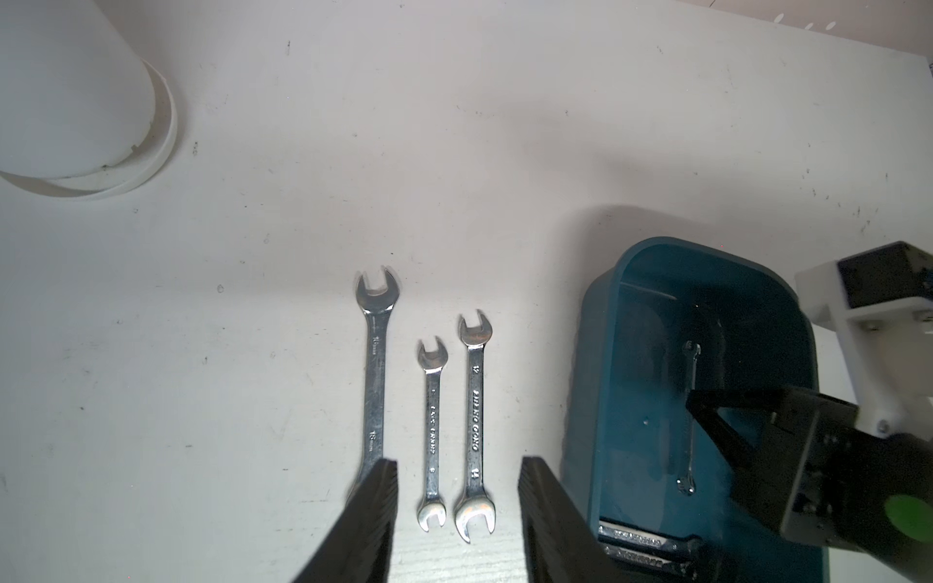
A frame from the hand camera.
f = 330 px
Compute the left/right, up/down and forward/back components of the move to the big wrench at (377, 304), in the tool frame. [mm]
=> Measured from the fingertips in the gripper frame, the big wrench at (377, 304) lies 66 millimeters left, 40 millimeters down and 160 millimeters forward.
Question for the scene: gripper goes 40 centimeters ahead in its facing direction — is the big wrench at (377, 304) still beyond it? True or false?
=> False
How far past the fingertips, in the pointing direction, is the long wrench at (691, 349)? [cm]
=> 17.3 centimeters from the fingertips.
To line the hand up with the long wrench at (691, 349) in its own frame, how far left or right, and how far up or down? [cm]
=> It's 20.5 centimeters right and 9.0 centimeters down in the gripper's frame.
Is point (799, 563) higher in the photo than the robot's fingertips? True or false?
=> False.
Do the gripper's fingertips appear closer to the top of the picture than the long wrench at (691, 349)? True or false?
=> False.
